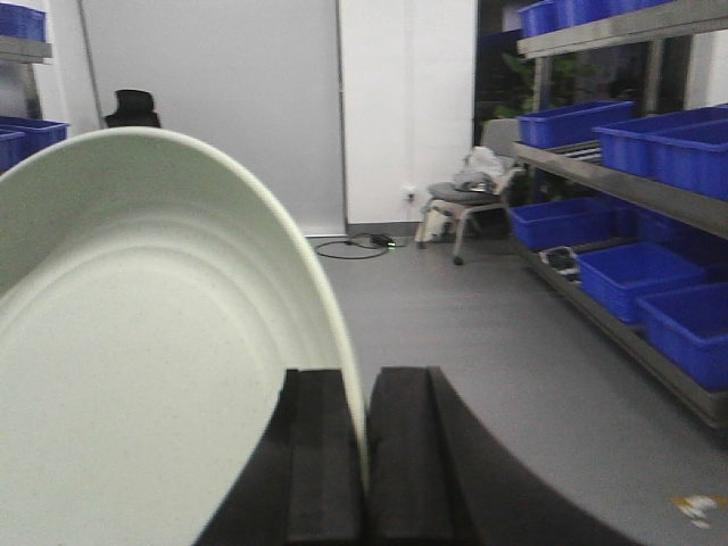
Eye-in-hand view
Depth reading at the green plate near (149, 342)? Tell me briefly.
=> Close to 16.8 centimeters.
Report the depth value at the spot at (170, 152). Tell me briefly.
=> Looks like 15.0 centimeters.
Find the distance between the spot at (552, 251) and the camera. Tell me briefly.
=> Around 281.7 centimeters.
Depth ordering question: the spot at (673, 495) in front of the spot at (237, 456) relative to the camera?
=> No.
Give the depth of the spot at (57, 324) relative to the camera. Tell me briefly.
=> Roughly 17.7 centimeters.
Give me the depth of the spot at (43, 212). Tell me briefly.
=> 17.1 centimeters or so.
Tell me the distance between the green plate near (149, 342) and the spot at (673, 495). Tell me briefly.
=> About 164.2 centimeters.
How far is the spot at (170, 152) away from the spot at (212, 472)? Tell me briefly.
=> Estimated: 8.9 centimeters.
